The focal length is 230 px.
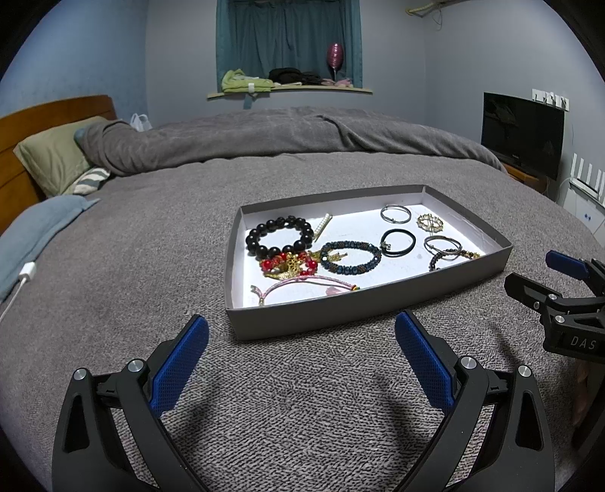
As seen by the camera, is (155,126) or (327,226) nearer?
(327,226)

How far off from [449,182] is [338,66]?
260.7cm

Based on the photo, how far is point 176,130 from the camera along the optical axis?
0.879 meters

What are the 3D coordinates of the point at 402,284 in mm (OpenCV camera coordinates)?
(73, 25, 157)

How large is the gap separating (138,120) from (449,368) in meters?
2.291

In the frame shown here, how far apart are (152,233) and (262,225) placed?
0.611ft

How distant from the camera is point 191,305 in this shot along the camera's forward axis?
7.62 inches

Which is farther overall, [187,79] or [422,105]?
[422,105]

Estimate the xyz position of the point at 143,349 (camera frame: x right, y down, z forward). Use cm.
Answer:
(-13.0, 8.2, 14.6)

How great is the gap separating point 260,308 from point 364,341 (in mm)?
77

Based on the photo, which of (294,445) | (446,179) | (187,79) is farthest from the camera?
(187,79)

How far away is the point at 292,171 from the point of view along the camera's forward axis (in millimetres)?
532

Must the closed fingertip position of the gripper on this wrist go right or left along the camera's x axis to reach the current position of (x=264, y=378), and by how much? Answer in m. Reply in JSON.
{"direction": "left", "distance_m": 0.024}

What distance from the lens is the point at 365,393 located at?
0.120 m

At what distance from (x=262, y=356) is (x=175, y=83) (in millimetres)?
2522

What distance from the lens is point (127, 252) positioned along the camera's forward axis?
10.72 inches

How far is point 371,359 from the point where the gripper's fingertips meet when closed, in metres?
0.062

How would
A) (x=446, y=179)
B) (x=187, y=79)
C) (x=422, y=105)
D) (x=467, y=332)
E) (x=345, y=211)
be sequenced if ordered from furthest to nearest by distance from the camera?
(x=422, y=105) → (x=187, y=79) → (x=446, y=179) → (x=345, y=211) → (x=467, y=332)

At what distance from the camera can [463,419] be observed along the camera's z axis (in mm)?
40

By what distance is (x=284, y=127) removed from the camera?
70.5 cm

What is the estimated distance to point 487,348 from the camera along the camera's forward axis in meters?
0.126

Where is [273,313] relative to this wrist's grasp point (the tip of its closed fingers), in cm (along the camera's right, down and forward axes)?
(-1.9, 0.7, 1.8)

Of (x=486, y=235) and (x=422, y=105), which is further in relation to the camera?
(x=422, y=105)

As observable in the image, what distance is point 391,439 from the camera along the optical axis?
3.53 inches

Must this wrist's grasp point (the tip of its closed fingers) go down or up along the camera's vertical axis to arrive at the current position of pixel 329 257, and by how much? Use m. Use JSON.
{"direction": "up", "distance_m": 0.027}

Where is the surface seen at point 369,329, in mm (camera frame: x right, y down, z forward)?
(50, 59, 163)

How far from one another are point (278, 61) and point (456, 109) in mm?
2023
